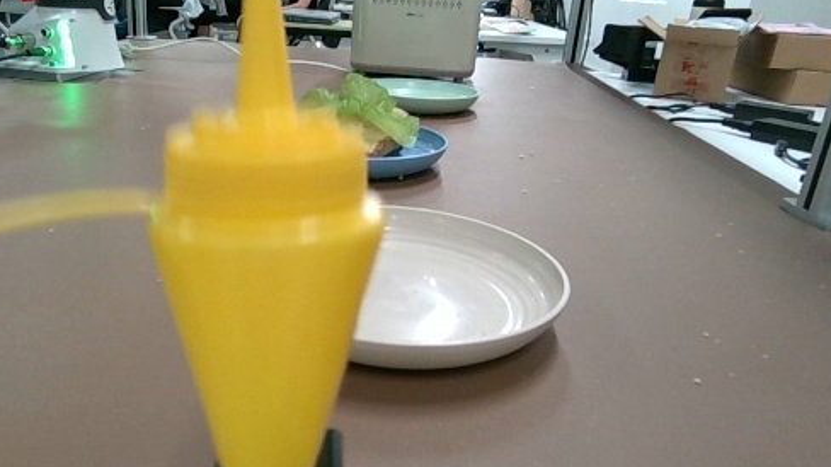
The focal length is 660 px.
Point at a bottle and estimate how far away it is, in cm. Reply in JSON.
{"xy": [268, 220], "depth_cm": 10.8}
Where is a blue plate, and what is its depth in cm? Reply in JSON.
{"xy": [416, 157], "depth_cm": 63.3}
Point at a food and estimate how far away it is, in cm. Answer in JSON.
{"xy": [363, 104], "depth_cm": 72.6}
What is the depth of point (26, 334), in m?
0.343
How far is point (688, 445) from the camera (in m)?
0.284
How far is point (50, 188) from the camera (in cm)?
56.9
